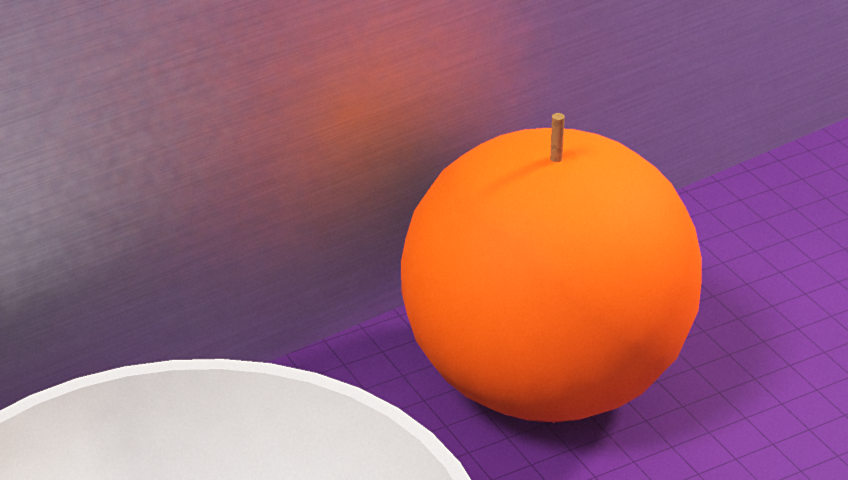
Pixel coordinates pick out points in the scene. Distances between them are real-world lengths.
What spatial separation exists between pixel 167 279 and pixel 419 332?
0.174ft

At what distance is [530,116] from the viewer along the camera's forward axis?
451 mm

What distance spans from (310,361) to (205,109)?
7.2cm

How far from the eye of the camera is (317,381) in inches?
14.97

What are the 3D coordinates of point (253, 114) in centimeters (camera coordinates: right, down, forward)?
(-3.4, -2.5, 40.3)

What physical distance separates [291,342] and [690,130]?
11.6 cm

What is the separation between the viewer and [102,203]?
1.285 ft

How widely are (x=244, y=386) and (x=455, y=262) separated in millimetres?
49

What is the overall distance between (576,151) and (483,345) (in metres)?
0.044

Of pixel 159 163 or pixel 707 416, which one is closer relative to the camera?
pixel 159 163

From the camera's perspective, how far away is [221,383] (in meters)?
0.385

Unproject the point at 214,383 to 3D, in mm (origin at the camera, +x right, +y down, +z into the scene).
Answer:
(-40, 28, 385)

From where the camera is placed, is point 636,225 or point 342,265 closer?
point 636,225

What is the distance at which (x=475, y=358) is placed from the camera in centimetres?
39.8

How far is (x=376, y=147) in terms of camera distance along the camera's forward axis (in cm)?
42.8

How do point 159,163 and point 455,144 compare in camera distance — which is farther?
point 455,144

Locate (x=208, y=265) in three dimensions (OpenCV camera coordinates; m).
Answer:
(-0.045, 0.005, 0.416)

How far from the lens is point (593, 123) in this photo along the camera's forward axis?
1.525 ft

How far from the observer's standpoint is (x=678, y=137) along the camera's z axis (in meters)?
0.486

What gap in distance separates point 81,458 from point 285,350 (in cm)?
7.2

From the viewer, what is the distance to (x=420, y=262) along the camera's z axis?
40.4 cm
